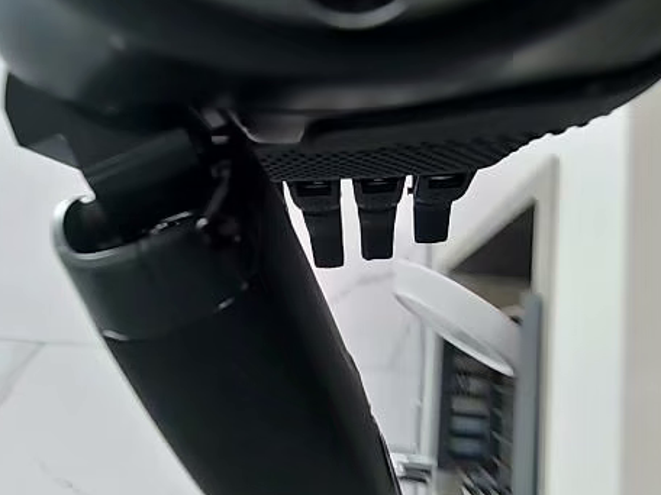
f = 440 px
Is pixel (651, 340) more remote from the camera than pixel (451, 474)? No
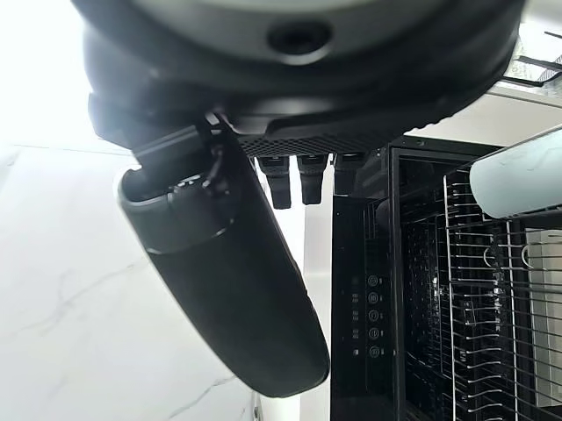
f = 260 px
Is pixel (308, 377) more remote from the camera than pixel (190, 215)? Yes
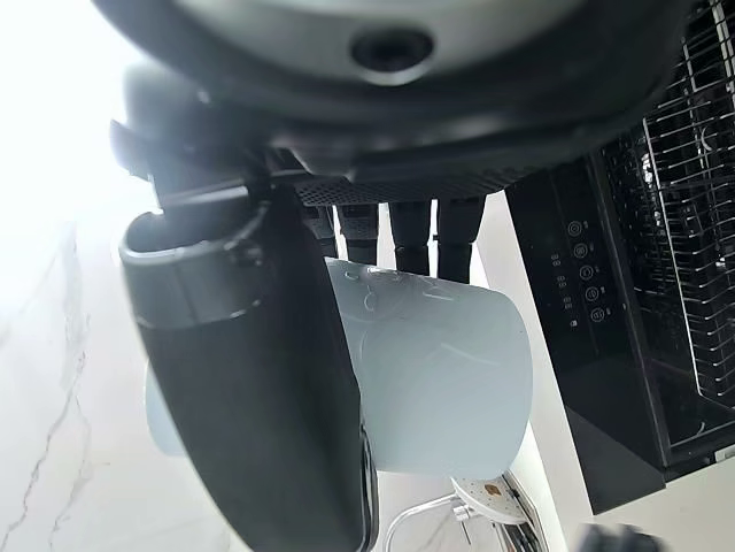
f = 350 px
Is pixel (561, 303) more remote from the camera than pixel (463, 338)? Yes
